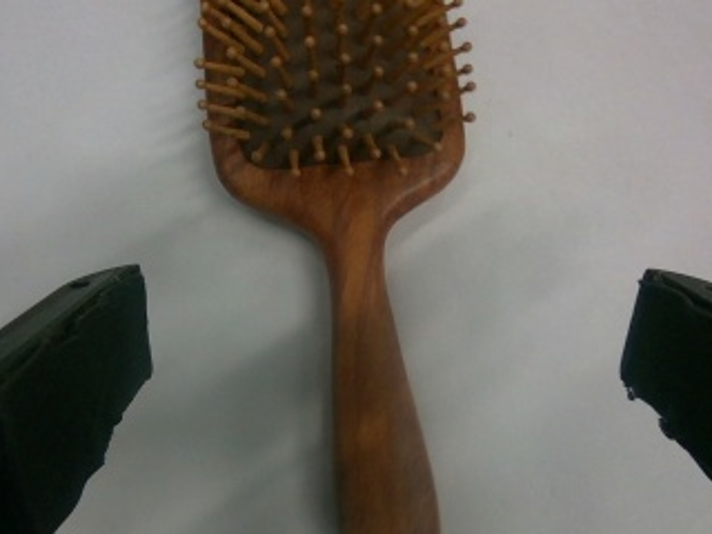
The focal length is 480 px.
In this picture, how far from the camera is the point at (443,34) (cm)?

15.0 centimeters.

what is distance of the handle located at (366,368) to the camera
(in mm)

144 millimeters.

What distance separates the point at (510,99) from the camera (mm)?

181 millimeters.

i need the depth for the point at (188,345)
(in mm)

156 millimeters.

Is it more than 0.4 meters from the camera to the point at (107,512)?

No.

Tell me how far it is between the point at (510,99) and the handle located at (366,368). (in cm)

11.4 centimeters.

